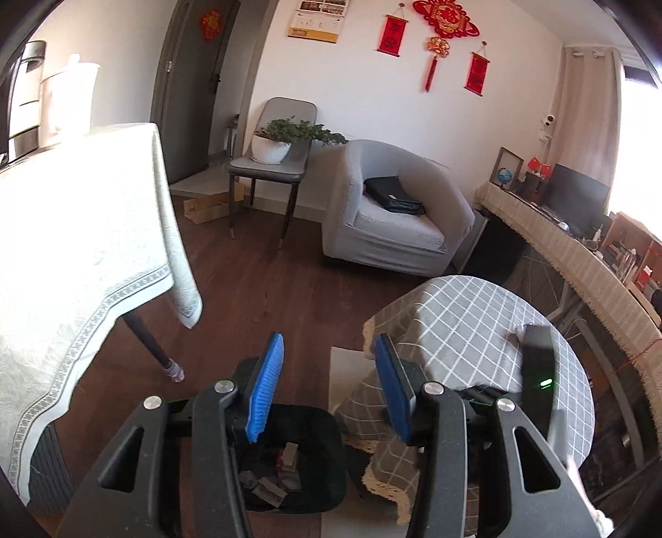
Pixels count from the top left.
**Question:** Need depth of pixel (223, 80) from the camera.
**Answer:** It's 187.2 cm away.

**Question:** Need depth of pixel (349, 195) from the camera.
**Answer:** It's 104.7 cm away.

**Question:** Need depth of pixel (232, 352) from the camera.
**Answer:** It's 81.2 cm away.

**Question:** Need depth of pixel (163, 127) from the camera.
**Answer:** It's 150.7 cm away.

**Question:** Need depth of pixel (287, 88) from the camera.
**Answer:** It's 129.5 cm away.

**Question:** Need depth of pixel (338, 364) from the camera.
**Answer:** It's 88.0 cm away.

